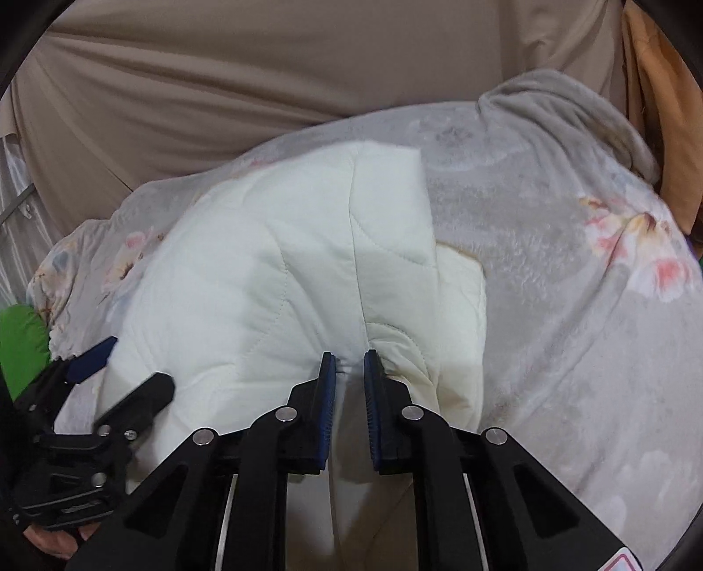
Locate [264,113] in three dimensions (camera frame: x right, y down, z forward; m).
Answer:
(-0.182, -0.371, 0.441)

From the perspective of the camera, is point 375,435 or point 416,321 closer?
point 375,435

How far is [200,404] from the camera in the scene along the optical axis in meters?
0.10

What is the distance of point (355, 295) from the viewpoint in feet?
0.40

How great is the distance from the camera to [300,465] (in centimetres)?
6.2

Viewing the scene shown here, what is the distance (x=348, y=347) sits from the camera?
0.12 metres

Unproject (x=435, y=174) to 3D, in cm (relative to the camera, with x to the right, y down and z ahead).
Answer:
(10.7, -15.8, 31.8)

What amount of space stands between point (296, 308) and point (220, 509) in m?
0.09

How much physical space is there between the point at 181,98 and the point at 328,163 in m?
0.52

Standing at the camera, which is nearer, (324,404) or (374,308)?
(324,404)

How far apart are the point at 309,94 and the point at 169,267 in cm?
46.4

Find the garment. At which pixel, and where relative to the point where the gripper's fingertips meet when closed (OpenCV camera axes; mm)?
(273, 281), offset (-39, -43, -4)

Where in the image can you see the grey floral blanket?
(571,286)

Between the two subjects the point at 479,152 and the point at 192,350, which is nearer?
the point at 192,350

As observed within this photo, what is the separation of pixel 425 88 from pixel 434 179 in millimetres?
270

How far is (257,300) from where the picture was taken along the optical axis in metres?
0.12

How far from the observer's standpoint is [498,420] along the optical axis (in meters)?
0.15

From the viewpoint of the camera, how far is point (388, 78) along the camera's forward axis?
38.7 cm

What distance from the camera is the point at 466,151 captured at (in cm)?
32.5
